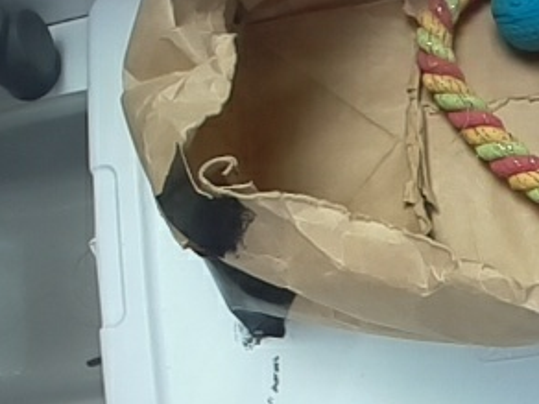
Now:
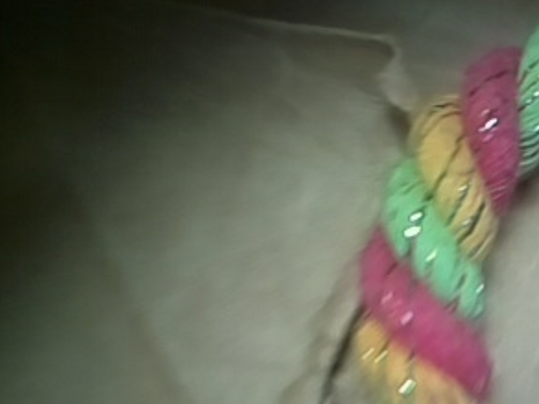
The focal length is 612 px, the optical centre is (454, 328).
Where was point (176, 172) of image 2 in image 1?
[346, 61]
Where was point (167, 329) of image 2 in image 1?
[362, 107]
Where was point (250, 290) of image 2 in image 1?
[383, 87]
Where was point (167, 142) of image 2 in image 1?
[339, 54]
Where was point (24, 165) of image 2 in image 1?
[293, 76]
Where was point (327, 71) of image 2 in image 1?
[382, 15]
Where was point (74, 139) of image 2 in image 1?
[307, 63]
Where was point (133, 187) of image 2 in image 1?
[334, 70]
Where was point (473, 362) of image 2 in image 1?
[457, 72]
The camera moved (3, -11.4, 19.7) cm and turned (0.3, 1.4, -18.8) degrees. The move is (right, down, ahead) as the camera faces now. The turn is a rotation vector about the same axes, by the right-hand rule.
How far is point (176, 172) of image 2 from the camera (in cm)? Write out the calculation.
Same point in image 1: (346, 61)
Lens distortion: too large to triangulate
Depth ≈ 9.7 cm
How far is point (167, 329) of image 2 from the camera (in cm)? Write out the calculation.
Same point in image 1: (362, 107)
Lens distortion: small
With the camera's turn undone = (362, 107) rotated by (-0.3, -1.4, 18.8) degrees = (423, 90)
Disparity in x = 423 - 167 = 256 px
Pixels from centre = 423 - 454 = -31 px
Depth = (focal length × move right - pixels from centre × move ahead) / disparity = (612 × 3 - (-31) × 19.7) / 256 = (1836 - (-610.7)) / 256 = 2446.7 / 256 = 9.6 cm
